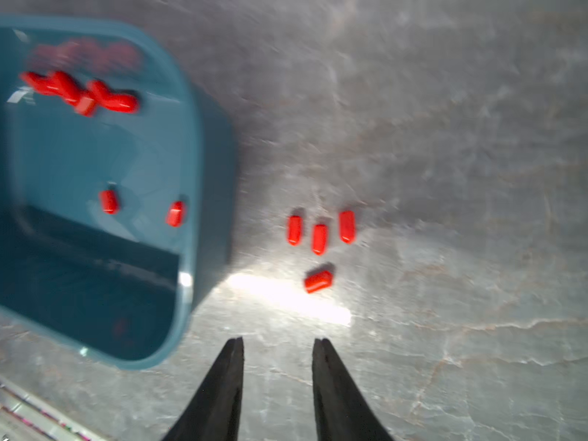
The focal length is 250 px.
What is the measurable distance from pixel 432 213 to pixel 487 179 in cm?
3.0

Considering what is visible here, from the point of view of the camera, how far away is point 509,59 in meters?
0.130

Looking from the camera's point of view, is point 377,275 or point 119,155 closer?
point 377,275

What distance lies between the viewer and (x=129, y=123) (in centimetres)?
17.6

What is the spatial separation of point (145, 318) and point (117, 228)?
0.080 meters

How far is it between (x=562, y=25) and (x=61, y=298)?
1.053 feet

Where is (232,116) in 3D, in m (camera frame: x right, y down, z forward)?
(-0.042, -0.065, 0.163)

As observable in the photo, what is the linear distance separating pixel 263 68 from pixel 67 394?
0.361m

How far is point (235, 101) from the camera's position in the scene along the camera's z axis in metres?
0.161

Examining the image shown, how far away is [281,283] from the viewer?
17.5 centimetres

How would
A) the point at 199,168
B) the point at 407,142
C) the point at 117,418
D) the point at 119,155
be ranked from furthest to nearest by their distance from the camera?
1. the point at 117,418
2. the point at 119,155
3. the point at 407,142
4. the point at 199,168

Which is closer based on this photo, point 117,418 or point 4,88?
point 4,88

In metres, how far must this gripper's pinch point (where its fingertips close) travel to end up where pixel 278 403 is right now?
0.128

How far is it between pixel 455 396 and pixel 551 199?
11.9cm

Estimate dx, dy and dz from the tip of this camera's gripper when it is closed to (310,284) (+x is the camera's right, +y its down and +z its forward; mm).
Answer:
(18, -10, 69)

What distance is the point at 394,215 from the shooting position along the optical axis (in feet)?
0.502

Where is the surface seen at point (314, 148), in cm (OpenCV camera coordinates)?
(1.2, -4.2, 15.6)

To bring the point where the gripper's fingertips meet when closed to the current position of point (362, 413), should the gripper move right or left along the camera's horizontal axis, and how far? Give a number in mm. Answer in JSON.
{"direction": "right", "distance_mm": 24}

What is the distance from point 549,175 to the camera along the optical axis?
13.6 centimetres

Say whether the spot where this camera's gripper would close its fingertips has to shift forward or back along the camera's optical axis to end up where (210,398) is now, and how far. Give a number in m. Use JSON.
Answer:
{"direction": "back", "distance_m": 0.027}

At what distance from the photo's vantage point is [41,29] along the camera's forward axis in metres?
0.112

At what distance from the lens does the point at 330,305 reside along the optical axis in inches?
6.73

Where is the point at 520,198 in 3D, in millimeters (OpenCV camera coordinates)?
(118, -11, 140)

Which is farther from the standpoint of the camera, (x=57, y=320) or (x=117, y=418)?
(x=117, y=418)

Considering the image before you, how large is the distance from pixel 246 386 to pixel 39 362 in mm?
251

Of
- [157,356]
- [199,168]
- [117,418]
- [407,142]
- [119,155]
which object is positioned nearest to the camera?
[199,168]

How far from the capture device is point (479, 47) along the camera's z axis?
132 millimetres
